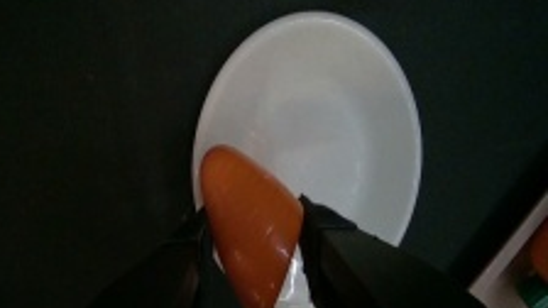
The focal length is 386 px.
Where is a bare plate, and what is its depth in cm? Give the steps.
Pixel: (365, 111)
Edges: (209, 100), (419, 139)
Size in pixels = √((419 - 209)² + (139 - 100)²) = 214 px
Actual size ≈ 9.6 cm
Distance = focal length × actual size / size in pixels = 386 × 9.6 / 214 = 17.3 cm
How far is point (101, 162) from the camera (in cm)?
17.7
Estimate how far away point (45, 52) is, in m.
0.17
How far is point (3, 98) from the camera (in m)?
0.17
